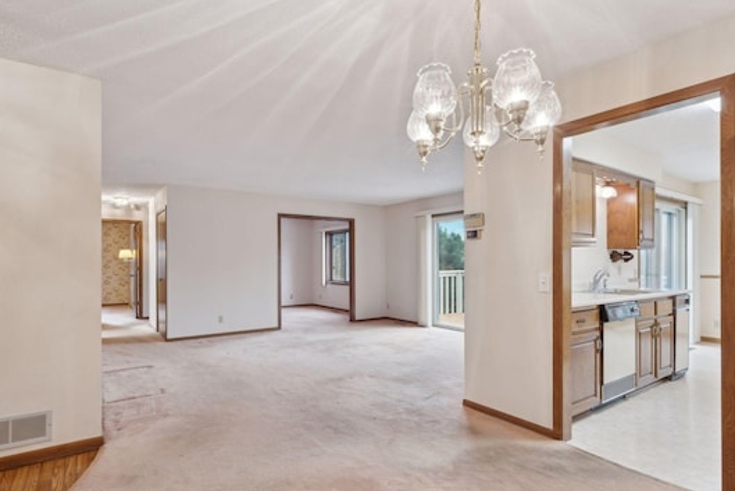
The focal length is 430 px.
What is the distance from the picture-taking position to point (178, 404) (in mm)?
3350

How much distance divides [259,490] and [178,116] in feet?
8.93

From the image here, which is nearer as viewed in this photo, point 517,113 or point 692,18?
point 517,113

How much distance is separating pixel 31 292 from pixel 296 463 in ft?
5.96

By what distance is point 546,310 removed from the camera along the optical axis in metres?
2.80

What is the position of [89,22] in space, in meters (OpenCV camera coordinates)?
(-1.33, -1.06, 2.05)

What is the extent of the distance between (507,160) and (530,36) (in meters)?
0.96

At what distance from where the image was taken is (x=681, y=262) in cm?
603

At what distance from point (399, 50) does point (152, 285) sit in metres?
6.63

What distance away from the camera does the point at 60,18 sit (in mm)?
2007

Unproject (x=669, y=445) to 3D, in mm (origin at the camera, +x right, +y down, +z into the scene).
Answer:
(1894, 1263, 2699)

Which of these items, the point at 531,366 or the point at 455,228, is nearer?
the point at 531,366

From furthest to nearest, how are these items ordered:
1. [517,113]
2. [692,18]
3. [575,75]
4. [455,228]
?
[455,228] → [575,75] → [692,18] → [517,113]

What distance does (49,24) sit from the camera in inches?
80.8

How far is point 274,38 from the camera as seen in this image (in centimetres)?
221

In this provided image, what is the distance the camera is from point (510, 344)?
9.86ft

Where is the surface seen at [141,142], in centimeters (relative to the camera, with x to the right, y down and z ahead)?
(-215, -97, 402)

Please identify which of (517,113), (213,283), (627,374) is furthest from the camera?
(213,283)

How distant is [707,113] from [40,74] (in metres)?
4.61

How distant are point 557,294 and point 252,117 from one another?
101 inches

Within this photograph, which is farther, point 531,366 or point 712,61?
point 531,366

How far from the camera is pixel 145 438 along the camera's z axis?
2675mm

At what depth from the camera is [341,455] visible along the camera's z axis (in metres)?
2.47
